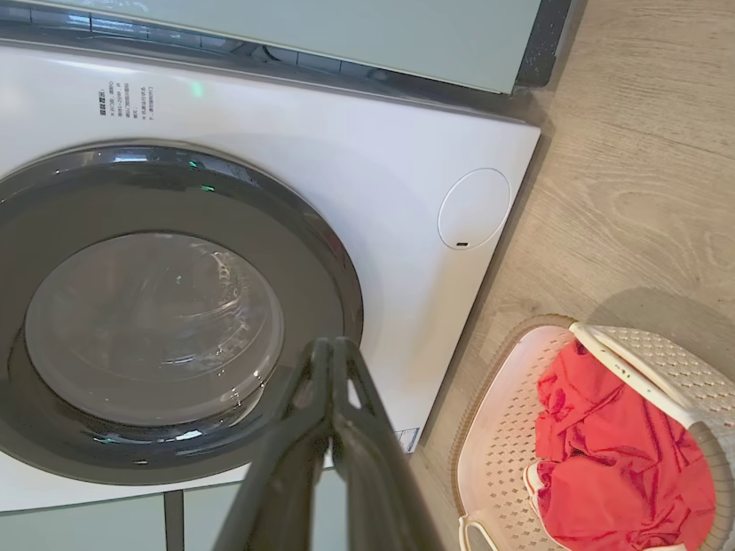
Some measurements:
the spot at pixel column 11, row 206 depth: 14.0 inches
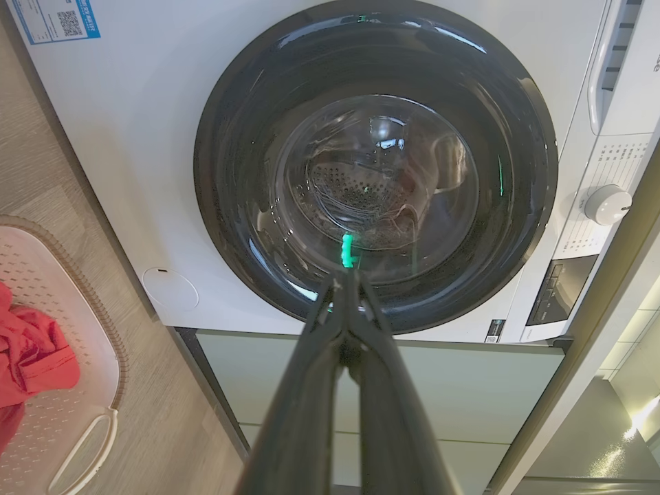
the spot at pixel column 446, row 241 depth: 19.5 inches
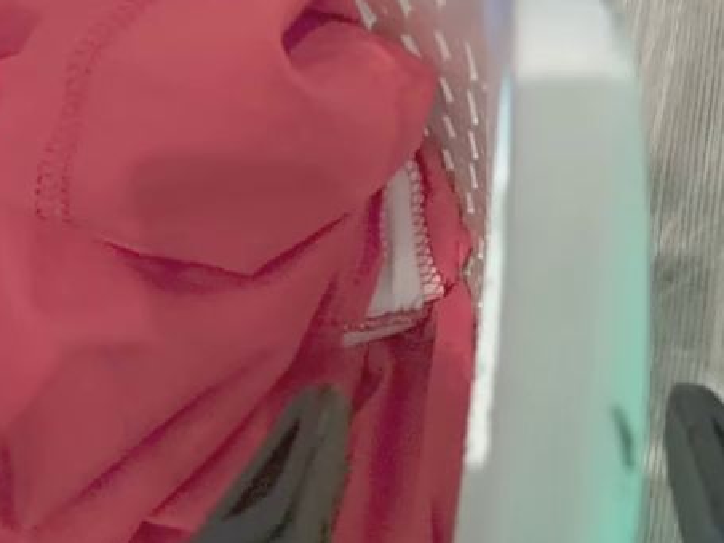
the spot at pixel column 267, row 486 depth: 3.6 inches
